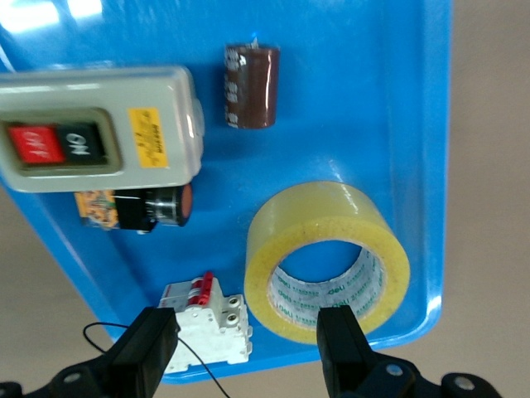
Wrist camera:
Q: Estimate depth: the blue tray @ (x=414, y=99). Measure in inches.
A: Estimated at 7.1 inches.
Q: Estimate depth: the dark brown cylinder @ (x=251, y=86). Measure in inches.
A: Estimated at 6.6 inches.
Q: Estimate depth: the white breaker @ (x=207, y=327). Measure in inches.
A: Estimated at 9.6 inches.
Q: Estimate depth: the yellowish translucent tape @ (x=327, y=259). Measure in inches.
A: Estimated at 10.3 inches.
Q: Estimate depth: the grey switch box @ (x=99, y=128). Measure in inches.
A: Estimated at 6.0 inches.
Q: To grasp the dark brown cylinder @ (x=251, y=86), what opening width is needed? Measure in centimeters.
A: Maybe 2.9 centimeters.
